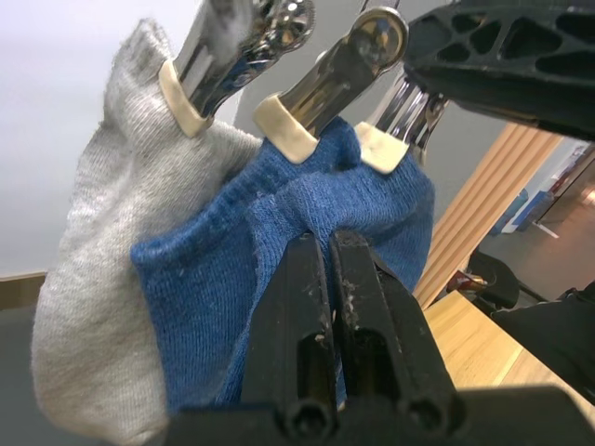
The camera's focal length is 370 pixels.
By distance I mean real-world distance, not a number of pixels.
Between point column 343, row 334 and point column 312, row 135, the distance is 7 cm.
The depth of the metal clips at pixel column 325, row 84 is 11 cm.
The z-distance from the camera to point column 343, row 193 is 10 cm.
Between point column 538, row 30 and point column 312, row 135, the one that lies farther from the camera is point column 312, row 135.
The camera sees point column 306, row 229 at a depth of 10 cm.
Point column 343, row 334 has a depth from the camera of 7 cm.
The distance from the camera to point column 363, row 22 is 10 cm.
